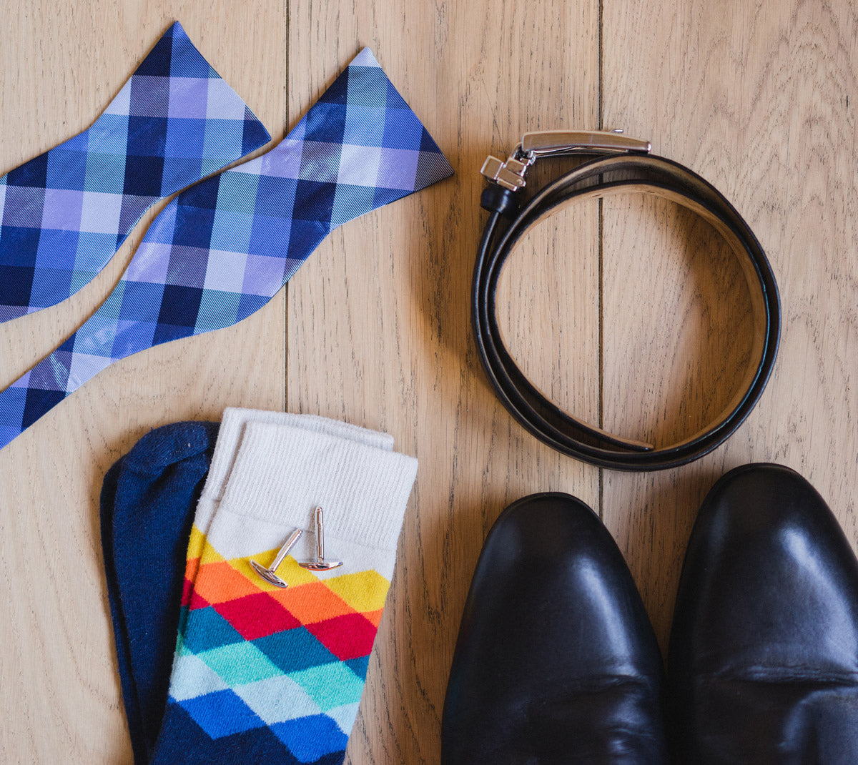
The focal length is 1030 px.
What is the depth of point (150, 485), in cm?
44.3
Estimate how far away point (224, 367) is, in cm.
45.3
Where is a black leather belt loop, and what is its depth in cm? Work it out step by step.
Pixel: (598, 183)
Opposite edges: (559, 134), (668, 465)
Apparent span = √((668 − 559)² + (465 − 134)²) = 348 px
Real span ≈ 14.6 cm
Distance = focal length × real span / apparent span = 1030 × 14.6 / 348 = 43.2 cm
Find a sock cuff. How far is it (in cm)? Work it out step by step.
Pixel: (321, 481)
Opposite edges: (218, 445), (407, 502)
Apparent span = √((407 − 218)² + (502 − 445)²) = 197 px
Real span ≈ 8.2 cm
Distance = focal length × real span / apparent span = 1030 × 8.2 / 197 = 42.9 cm
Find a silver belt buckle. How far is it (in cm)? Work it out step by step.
Pixel: (557, 149)
Opposite edges: (480, 171), (648, 141)
Apparent span = √((648 − 480)² + (171 − 141)²) = 171 px
Real span ≈ 7.1 cm
Distance = focal length × real span / apparent span = 1030 × 7.1 / 171 = 42.8 cm
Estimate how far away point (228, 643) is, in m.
0.428
